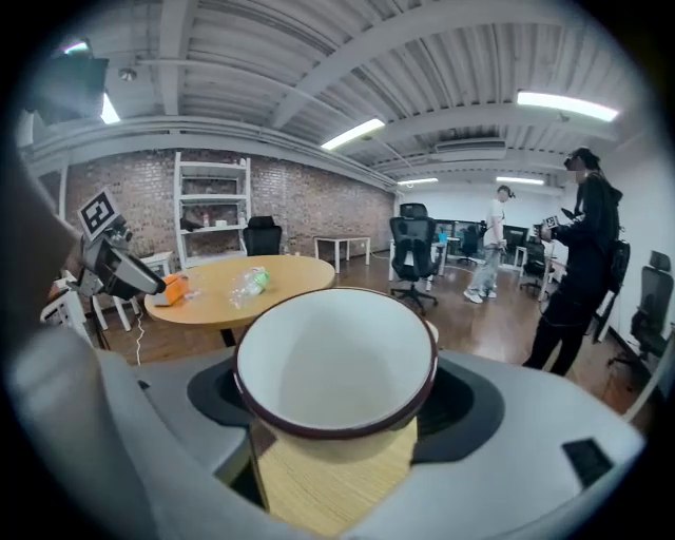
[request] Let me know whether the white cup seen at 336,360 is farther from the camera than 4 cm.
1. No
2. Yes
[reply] 2.
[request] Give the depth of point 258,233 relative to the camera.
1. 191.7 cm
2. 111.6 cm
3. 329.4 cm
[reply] 1.
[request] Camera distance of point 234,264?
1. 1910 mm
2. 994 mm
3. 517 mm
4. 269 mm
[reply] 2.
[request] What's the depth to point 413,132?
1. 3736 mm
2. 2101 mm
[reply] 2.
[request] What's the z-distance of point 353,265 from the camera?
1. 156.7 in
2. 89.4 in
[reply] 1.
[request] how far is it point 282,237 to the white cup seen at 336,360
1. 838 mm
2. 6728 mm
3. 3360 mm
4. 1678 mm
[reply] 3.
